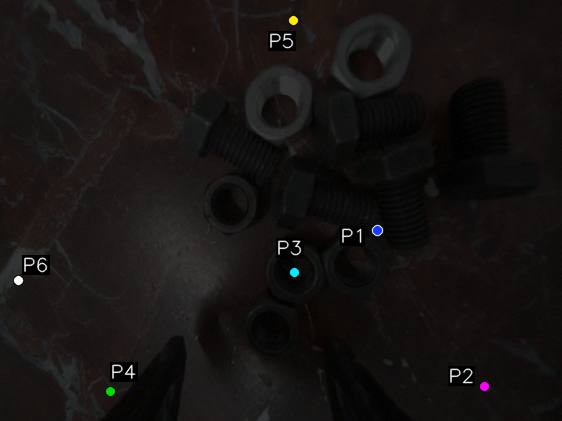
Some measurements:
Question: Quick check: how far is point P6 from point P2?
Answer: 8.4 in

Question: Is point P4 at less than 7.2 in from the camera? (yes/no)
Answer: yes

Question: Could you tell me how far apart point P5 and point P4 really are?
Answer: 7.0 in

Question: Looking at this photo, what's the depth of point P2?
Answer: 3.9 in

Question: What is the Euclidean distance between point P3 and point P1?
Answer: 1.4 in

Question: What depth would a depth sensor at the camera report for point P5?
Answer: 3.7 in

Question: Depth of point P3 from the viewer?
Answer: 3.9 in

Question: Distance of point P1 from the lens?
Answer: 3.8 in

